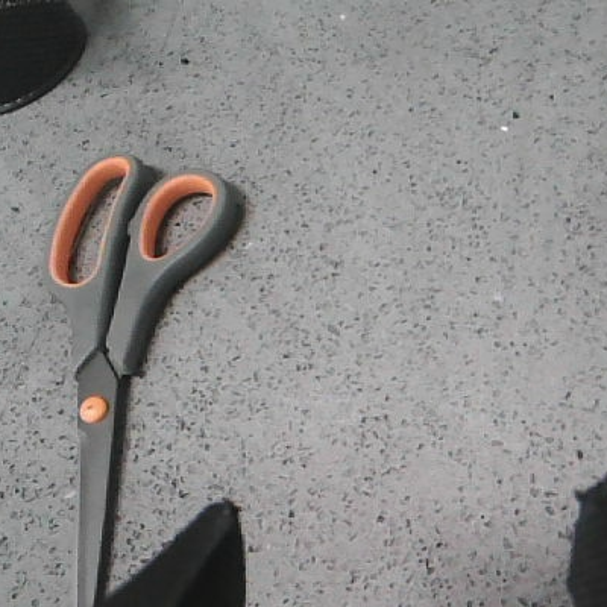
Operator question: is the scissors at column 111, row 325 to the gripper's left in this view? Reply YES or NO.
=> YES
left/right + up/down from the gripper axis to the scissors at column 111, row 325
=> It's 11.4 cm left and 2.1 cm down.
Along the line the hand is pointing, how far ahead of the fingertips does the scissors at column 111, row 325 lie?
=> 17.5 cm along the approach axis.
